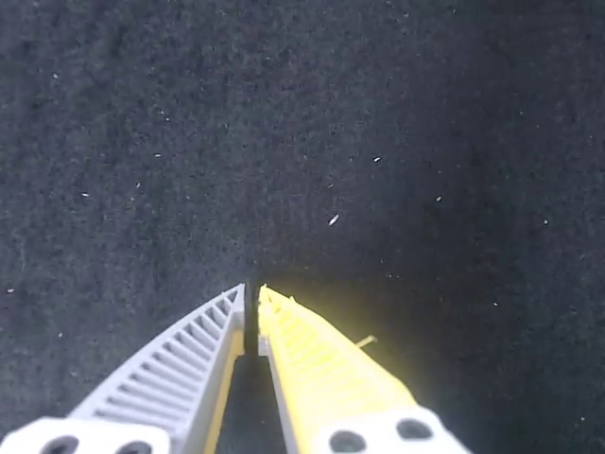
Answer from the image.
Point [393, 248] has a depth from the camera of 13.9 cm.
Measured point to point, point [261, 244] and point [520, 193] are 8.7 cm apart.
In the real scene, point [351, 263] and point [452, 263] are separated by 3.3 cm, point to point.
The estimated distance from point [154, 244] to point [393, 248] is 7.7 cm.
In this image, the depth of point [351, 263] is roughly 13.9 cm.
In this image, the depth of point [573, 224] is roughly 14.2 cm.
